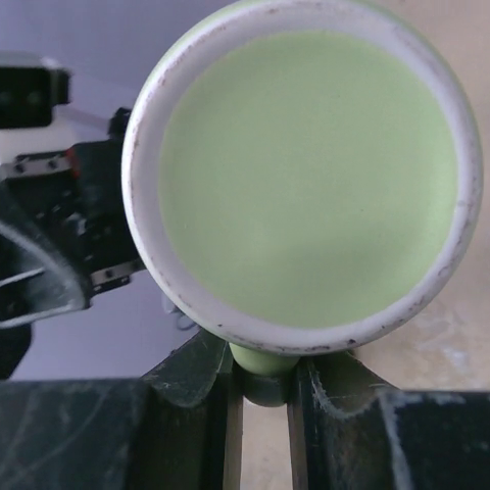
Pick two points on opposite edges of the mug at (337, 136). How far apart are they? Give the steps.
Physical size: about 5.8 cm
Edge pixels: (173, 301), (430, 44)
Size in the image = sqrt((430 - 173)^2 + (301 - 44)^2) = 363 px
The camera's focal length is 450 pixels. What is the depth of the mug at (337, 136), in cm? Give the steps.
Depth = focal length * physical size / size in the image = 450 * 5.8 / 363 = 7.2 cm
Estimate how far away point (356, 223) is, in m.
0.073
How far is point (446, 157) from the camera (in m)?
0.071
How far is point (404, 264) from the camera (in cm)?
7.4
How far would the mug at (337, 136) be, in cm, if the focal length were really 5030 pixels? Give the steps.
Depth = focal length * physical size / size in the image = 5030 * 5.8 / 363 = 80.4 cm
